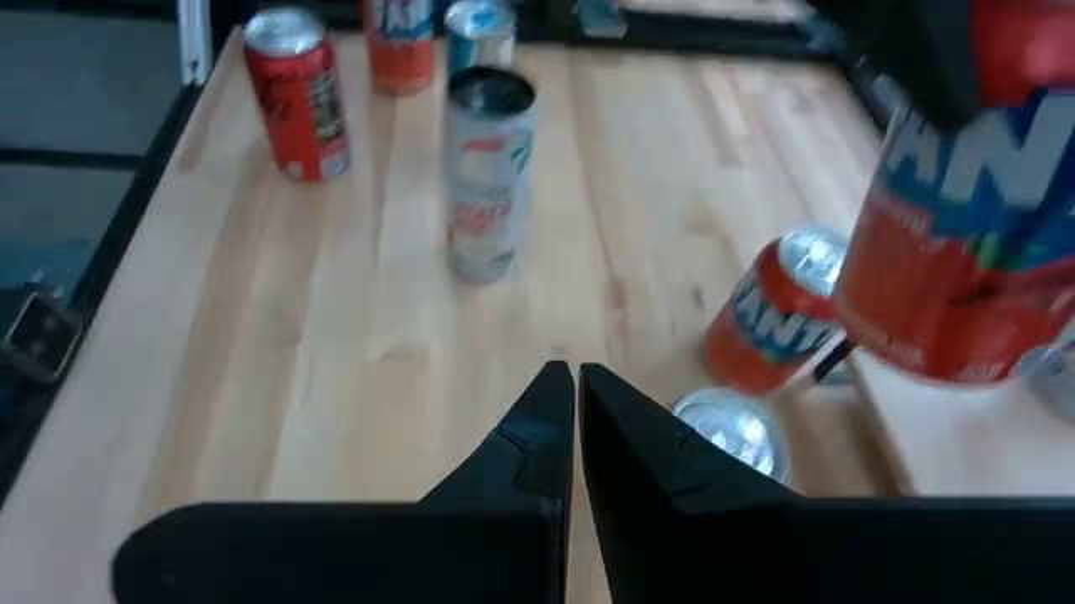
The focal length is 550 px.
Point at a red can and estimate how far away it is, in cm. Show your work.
Location: (390, 27)
Edge pixels: (369, 48), (433, 46)
Size in pixels = sqrt((433 - 369)^2 + (48 - 46)^2) = 64 px
True size ≈ 6.1 cm
Distance = focal length * true size / size in pixels = 550 * 6.1 / 64 = 52.4 cm
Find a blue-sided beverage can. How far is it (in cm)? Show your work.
Location: (472, 51)
Edge pixels: (450, 38), (515, 33)
Size in pixels = sqrt((515 - 450)^2 + (38 - 33)^2) = 65 px
True size ≈ 4.9 cm
Distance = focal length * true size / size in pixels = 550 * 4.9 / 65 = 41.5 cm
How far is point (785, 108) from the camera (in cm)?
63.1
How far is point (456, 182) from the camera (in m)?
0.357
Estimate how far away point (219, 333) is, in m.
0.380
